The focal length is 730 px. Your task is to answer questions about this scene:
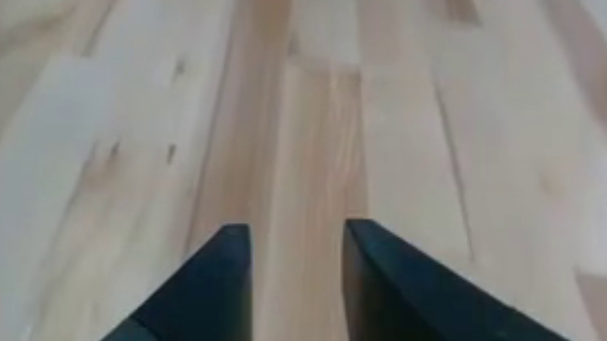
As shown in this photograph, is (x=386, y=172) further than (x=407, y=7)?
No

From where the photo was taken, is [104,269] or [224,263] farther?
[104,269]

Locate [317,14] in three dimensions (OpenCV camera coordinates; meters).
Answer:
(0.008, -0.103, 0.482)

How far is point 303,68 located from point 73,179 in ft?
0.529

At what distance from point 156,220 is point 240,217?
0.118ft

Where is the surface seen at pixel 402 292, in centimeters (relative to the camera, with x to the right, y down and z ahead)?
(1.0, 1.3, 8.2)

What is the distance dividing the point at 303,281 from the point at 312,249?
0.062 ft

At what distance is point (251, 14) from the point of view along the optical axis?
468 millimetres

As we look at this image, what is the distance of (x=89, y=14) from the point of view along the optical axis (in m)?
0.436

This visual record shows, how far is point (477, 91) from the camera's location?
43.5 cm

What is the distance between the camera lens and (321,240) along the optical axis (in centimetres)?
31.3

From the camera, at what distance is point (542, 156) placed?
392 mm

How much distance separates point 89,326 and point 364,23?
29.6 centimetres

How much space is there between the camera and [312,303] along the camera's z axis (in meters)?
0.285

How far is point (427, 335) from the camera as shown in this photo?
2.87 inches

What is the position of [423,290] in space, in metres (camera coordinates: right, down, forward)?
(0.013, 0.013, 0.082)

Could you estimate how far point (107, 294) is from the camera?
0.270m

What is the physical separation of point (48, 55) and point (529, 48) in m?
0.306

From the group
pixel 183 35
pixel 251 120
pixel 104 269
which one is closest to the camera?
pixel 104 269

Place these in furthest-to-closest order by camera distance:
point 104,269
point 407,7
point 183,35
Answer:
point 407,7
point 183,35
point 104,269

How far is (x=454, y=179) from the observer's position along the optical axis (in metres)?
0.365

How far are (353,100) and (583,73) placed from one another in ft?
0.539
